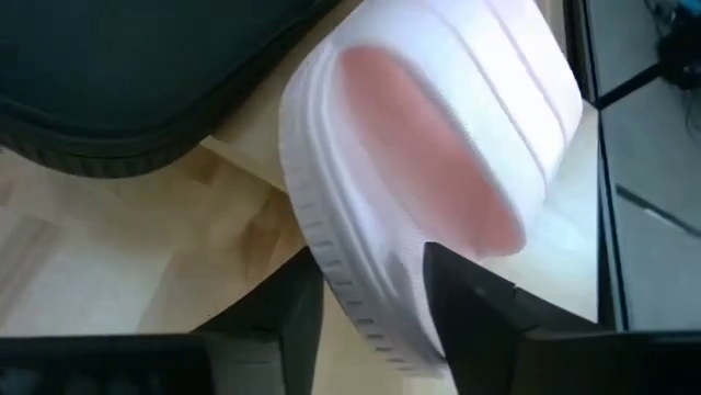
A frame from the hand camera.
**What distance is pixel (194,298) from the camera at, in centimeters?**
About 17 centimeters

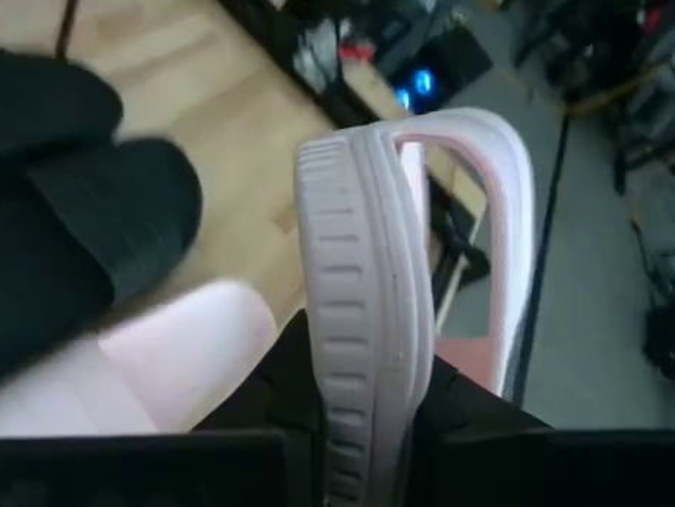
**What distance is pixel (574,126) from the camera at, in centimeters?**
About 398 centimeters

